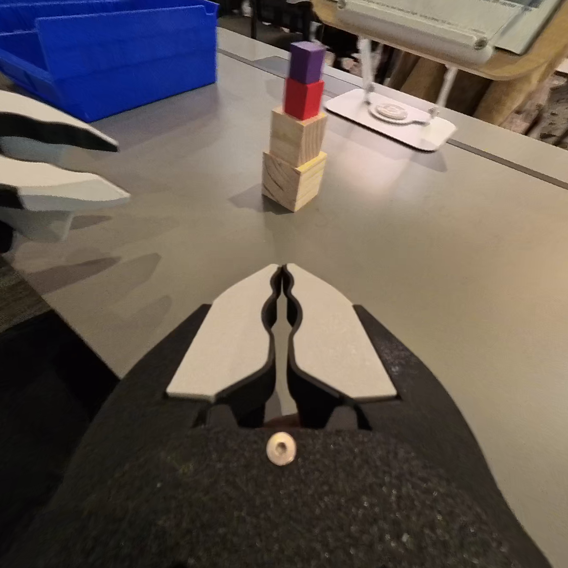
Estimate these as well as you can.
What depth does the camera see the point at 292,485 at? 4.4 cm
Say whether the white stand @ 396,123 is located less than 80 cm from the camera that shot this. Yes
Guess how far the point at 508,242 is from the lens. 28.7 cm
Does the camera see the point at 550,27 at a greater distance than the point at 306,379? Yes
